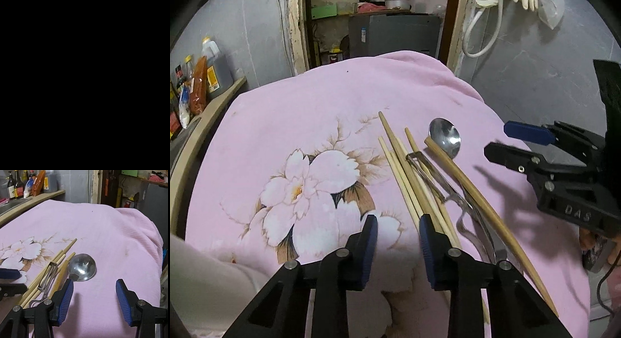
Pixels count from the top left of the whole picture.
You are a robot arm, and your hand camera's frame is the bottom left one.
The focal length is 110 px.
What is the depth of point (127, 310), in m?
0.075
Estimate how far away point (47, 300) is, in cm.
7.9
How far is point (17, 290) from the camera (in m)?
0.127
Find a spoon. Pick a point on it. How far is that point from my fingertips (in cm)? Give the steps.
Where the fingertips would meet: pixel (94, 283), depth ≈ 12.9 cm
Spoon: pixel (82, 267), depth ≈ 16.6 cm
Forward = object depth − fingertip depth = 16.6 − 12.9 = 3.7 cm
Right of the fingertips ≈ -1.7 cm
Down from the fingertips ≈ -1.4 cm
Total distance = √(forward² + right² + down²) = √(3.7² + (-1.7)² + (-1.4)²) = 4.3 cm
